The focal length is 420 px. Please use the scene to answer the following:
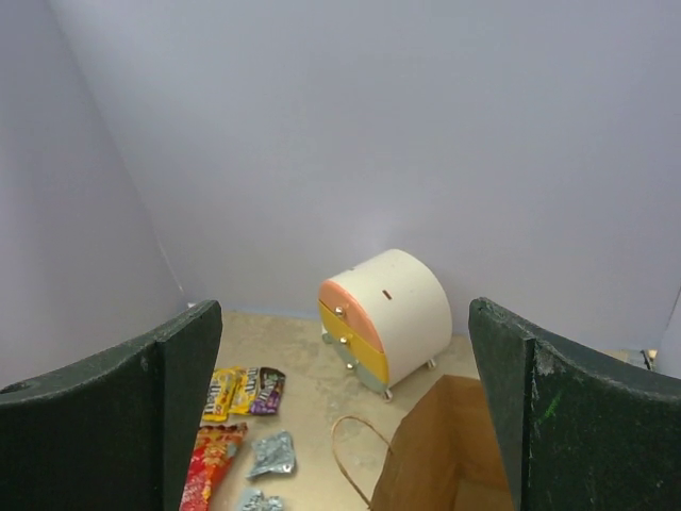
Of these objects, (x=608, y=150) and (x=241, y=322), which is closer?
(x=608, y=150)

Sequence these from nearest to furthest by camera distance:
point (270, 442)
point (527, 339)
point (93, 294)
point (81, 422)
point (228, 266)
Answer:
point (81, 422) < point (527, 339) < point (270, 442) < point (93, 294) < point (228, 266)

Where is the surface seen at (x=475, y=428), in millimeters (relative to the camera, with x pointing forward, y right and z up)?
(600, 184, -242)

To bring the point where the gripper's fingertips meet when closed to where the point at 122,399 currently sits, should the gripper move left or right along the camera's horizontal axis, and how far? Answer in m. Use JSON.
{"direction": "left", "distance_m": 0.045}

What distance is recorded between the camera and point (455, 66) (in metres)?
0.67

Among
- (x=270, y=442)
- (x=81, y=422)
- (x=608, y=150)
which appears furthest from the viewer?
(x=270, y=442)

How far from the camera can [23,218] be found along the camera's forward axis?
811 mm

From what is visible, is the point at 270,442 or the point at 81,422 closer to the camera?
the point at 81,422

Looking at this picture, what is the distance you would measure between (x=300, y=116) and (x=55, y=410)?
2.632 ft

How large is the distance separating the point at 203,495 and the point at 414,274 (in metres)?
0.53

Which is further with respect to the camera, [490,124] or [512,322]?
[490,124]

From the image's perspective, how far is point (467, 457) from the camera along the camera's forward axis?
65.5 centimetres

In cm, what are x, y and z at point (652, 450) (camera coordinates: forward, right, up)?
(6.0, 4.5, -2.8)

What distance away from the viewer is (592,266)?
793 millimetres

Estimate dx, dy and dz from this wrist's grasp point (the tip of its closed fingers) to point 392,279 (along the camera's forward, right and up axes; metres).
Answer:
(0.630, 0.084, -0.018)

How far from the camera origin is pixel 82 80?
916 mm

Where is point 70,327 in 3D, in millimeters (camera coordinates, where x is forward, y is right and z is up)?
(911, -611, -146)

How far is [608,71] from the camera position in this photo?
61.0cm

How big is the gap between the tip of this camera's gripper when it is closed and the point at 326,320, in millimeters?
755

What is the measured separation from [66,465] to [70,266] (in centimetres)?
100.8

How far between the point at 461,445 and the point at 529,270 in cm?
38.3

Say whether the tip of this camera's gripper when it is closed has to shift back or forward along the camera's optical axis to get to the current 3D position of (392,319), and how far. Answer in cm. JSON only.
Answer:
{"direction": "forward", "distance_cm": 58.7}

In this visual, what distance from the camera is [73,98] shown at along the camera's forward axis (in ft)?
2.95

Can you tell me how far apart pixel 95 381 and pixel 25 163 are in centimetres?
96.3

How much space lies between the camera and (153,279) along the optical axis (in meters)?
1.13

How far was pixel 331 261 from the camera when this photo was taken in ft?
3.26

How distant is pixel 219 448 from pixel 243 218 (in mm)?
509
